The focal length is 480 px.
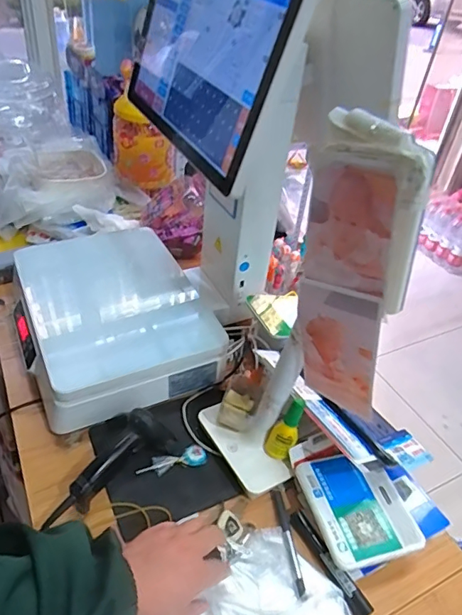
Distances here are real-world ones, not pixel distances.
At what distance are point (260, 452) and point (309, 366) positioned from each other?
16.2 cm

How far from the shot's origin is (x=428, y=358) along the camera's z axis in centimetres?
219.3

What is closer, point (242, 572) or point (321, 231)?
point (321, 231)

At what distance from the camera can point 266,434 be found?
648mm

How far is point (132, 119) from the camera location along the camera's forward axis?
104.9 cm

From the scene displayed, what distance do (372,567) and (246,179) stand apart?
539mm

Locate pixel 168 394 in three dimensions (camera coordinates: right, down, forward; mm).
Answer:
(-93, 130, 709)

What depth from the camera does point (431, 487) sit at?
169.6cm

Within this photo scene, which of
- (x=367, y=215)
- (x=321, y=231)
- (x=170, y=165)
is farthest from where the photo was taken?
(x=170, y=165)

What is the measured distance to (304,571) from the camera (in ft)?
1.827

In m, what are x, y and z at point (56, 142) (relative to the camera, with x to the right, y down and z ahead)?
(-0.417, -0.395, 1.138)

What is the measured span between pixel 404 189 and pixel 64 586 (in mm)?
434

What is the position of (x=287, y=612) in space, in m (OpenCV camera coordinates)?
(0.062, 0.336, 0.524)

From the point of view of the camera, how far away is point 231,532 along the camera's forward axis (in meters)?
0.572

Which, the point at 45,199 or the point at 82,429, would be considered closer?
the point at 82,429

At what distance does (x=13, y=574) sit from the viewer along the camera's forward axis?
14.95 inches

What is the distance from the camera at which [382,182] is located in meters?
0.429

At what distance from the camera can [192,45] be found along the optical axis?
2.049 ft

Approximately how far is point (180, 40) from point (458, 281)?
7.984 feet

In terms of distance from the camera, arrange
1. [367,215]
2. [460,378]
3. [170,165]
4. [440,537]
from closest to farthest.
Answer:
[367,215], [440,537], [170,165], [460,378]

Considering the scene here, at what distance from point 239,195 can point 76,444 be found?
43.1 cm

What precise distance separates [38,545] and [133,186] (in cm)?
89.6

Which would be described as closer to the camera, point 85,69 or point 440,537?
point 440,537
